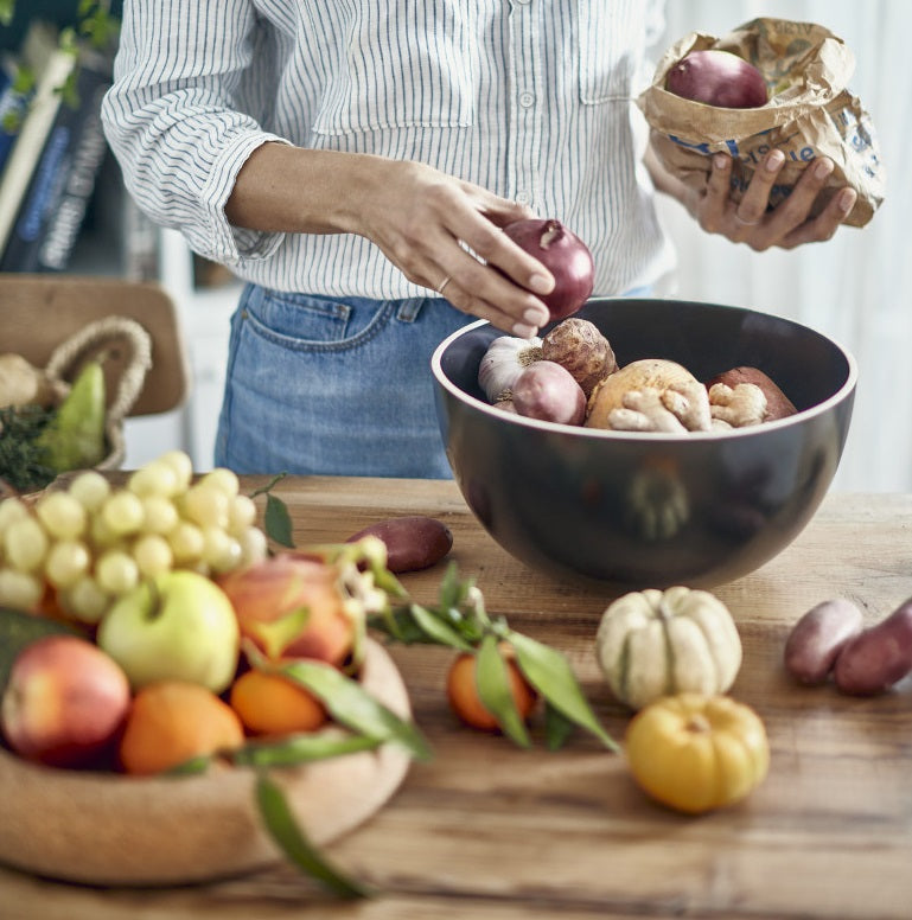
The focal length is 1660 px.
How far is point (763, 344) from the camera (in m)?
1.302
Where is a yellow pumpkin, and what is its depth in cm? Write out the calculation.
Position in the image: (697, 751)
Endpoints: (626, 748), (769, 754)
Span in pixels = √((769 - 626)² + (754 - 748)²) = 143 px
Actual span ≈ 8.2 cm
Distance from the camera = focal length · actual span / span in pixels = 1660 · 8.2 / 143 = 95.2 cm
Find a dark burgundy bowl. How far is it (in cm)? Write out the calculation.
Position in the image: (652, 473)
Endpoints: (457, 480), (848, 427)
Span in pixels = √((848 - 457)² + (480 - 427)²) = 395 px
Actual span ≈ 27.0 cm
Distance from the camera = focal length · actual span / span in pixels = 1660 · 27.0 / 395 = 113.5 cm
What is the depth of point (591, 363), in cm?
123.1
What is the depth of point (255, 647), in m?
0.982
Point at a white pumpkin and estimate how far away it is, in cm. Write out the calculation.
Position in the image: (667, 645)
Endpoints: (595, 649), (740, 640)
Span in pixels = √((740 - 595)² + (649 - 640)²) = 145 px
Actual span ≈ 9.1 cm
Distance from the camera = focal length · actual span / span in pixels = 1660 · 9.1 / 145 = 104.2 cm
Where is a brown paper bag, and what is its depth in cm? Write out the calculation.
Position in the image: (777, 123)
Endpoints: (644, 90), (877, 138)
Span in pixels = √((877 - 644)² + (138 - 90)²) = 238 px
Actual span ≈ 20.4 cm
Distance from the camera = focal length · actual span / span in pixels = 1660 · 20.4 / 238 = 142.3 cm
